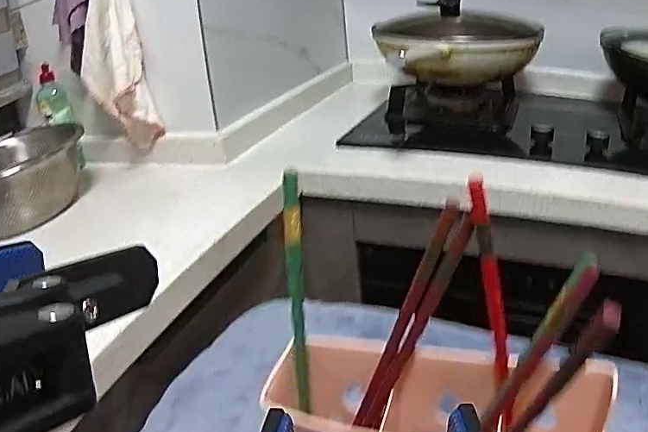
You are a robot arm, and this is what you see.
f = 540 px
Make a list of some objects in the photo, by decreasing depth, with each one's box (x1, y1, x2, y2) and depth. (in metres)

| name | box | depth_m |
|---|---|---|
| dish soap bottle | [35, 63, 85, 168] | 0.830 |
| green chopstick | [282, 170, 311, 413] | 0.298 |
| red chopstick | [353, 200, 462, 427] | 0.280 |
| red chopstick | [367, 216, 474, 428] | 0.264 |
| red chopstick | [469, 177, 509, 389] | 0.245 |

